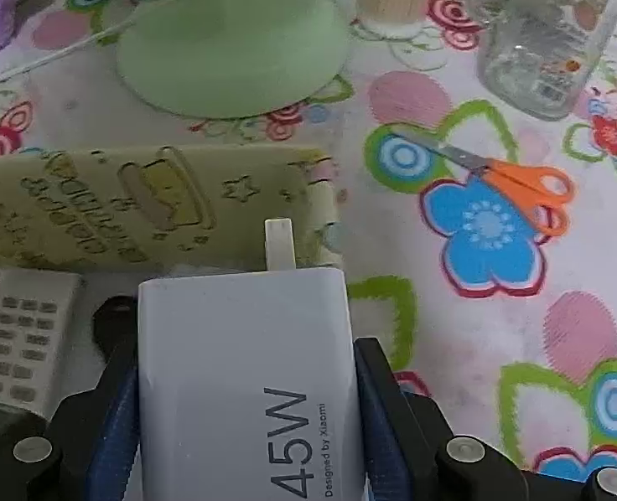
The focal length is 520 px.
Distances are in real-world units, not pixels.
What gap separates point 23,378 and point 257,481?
0.553 feet

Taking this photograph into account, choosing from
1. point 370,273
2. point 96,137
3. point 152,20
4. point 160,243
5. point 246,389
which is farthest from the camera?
point 152,20

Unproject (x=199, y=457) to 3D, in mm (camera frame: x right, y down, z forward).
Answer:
(-20, 41, 94)

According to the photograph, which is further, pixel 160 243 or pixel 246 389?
pixel 160 243

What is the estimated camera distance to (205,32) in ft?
1.079

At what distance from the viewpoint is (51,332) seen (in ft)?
0.720

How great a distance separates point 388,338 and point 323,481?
16.8 cm

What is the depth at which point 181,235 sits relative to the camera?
0.729 feet

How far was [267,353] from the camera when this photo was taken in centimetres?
10.2

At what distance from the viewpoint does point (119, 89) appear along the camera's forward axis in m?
0.335

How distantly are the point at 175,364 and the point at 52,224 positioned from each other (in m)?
0.145

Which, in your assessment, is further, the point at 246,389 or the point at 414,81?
the point at 414,81

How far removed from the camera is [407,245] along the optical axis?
28.2cm

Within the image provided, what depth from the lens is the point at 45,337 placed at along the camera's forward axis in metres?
0.218

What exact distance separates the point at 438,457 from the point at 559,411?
200 mm

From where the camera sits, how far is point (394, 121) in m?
0.325

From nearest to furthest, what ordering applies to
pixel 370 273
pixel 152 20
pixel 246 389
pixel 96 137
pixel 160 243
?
pixel 246 389 → pixel 160 243 → pixel 370 273 → pixel 96 137 → pixel 152 20

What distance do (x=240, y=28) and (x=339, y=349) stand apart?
0.291 meters

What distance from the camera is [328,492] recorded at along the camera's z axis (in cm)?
9.2

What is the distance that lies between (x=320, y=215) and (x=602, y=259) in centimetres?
20.6

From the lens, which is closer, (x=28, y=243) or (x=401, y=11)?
(x=28, y=243)

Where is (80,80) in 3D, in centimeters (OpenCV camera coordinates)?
(-16.6, -12.5, 33.9)

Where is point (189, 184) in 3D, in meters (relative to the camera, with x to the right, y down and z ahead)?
(-0.046, -0.025, 0.196)
